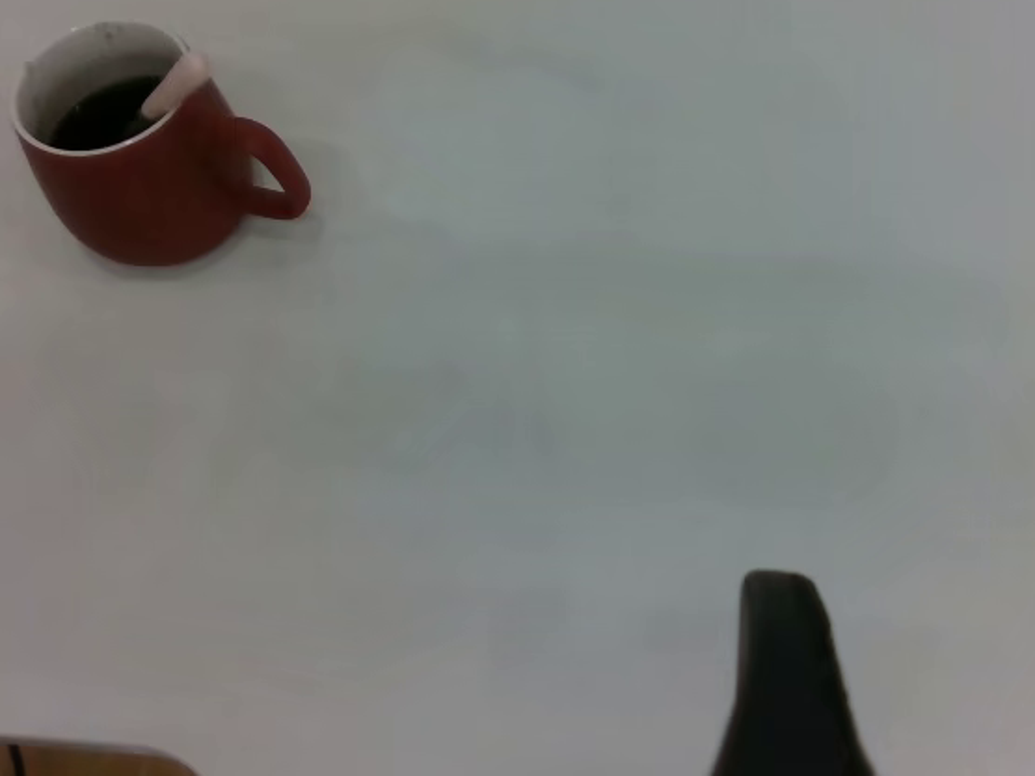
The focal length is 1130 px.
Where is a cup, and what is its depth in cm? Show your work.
Position in the image: (140, 183)
Opposite edges: (70, 230), (218, 88)
Apparent size = √((218 - 70)² + (230 - 88)²) = 205 px
Actual size ≈ 10.1 cm
Distance = focal length × actual size / apparent size = 1130 × 10.1 / 205 = 55.7 cm
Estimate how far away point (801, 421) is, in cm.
53.1
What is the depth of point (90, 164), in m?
0.504
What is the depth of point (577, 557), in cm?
49.8
